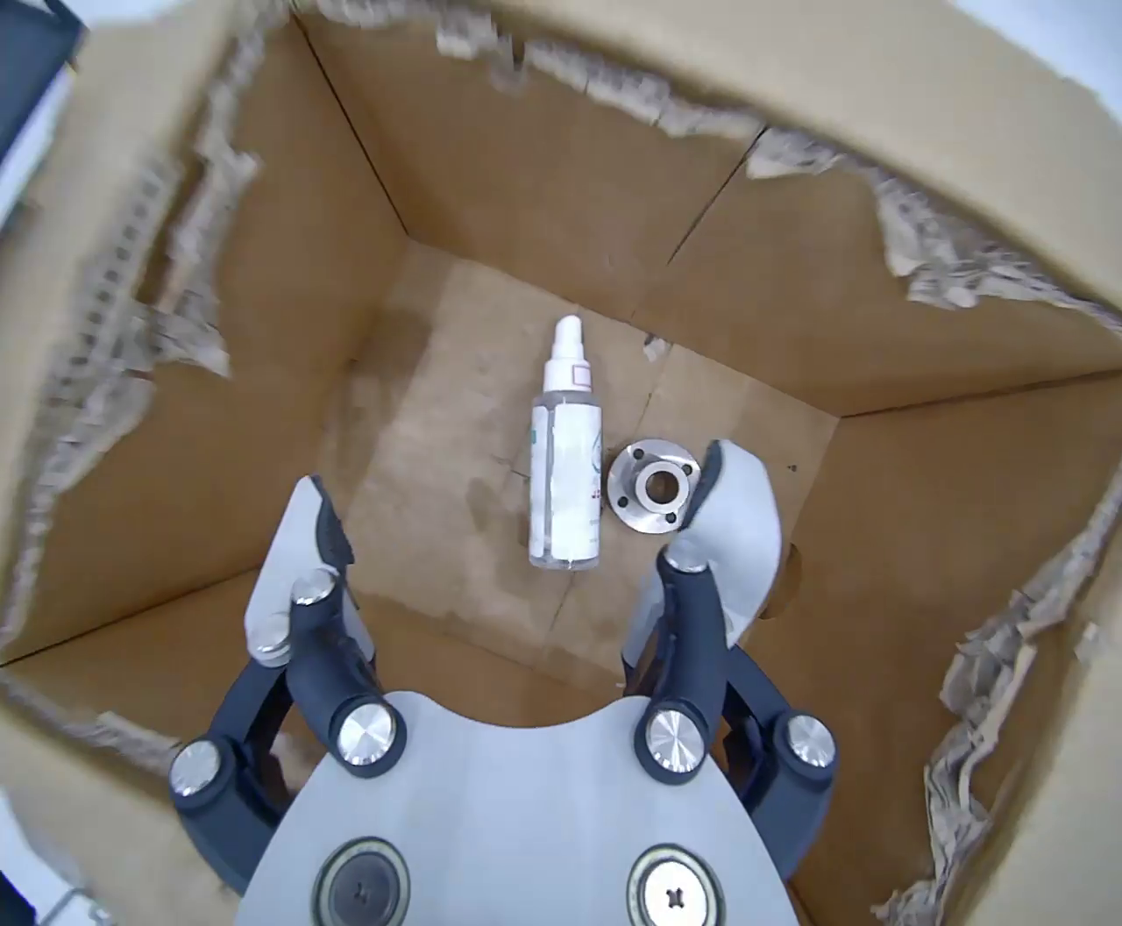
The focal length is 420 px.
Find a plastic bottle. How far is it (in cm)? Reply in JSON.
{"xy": [566, 445], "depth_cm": 22.1}
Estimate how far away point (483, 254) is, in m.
0.240
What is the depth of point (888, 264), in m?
0.127
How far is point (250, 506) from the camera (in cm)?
20.4
